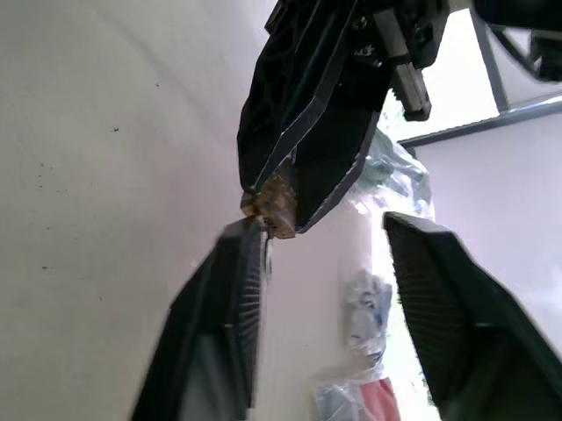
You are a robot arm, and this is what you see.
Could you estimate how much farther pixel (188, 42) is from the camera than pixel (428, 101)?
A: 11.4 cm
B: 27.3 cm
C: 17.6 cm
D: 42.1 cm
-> A
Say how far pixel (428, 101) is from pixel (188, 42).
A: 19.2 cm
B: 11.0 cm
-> A
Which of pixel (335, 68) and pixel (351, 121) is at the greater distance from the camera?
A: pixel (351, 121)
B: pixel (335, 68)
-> A
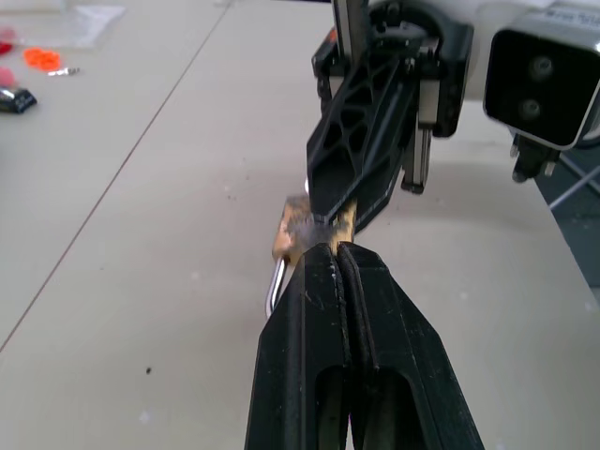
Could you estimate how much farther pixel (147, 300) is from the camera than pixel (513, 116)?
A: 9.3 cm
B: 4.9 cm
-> A
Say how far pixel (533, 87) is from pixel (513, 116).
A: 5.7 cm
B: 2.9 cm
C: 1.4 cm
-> C
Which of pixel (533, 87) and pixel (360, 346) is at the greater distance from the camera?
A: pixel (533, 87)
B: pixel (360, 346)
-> A
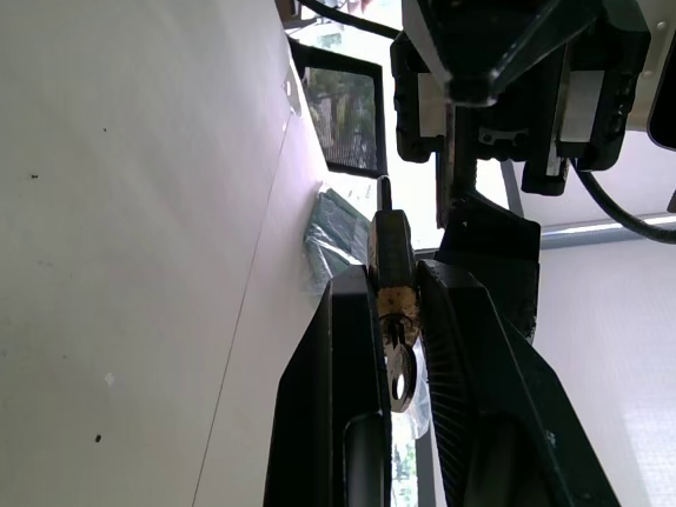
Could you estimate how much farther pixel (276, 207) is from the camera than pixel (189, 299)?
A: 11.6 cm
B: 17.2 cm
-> B
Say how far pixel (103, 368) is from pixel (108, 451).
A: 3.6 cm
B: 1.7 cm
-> A
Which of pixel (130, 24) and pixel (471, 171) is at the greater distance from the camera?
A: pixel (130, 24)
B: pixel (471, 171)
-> A
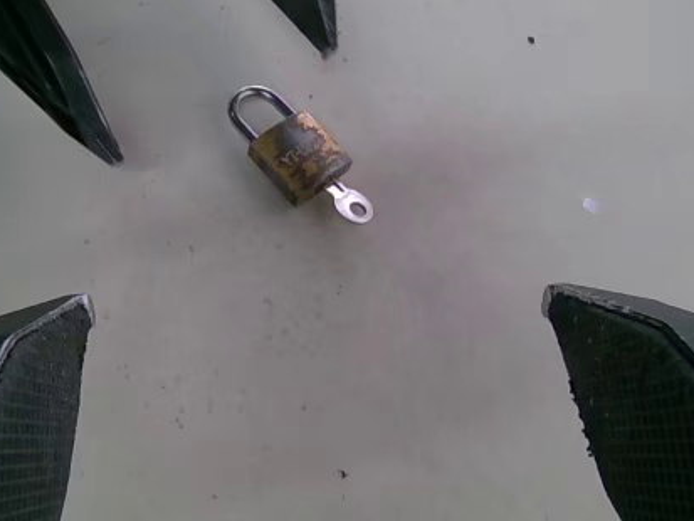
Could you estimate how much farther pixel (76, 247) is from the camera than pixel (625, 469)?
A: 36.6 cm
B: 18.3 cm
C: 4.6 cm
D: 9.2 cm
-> D
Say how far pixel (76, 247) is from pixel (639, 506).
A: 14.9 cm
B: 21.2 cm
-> A
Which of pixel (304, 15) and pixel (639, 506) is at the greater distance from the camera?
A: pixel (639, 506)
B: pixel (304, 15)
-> B
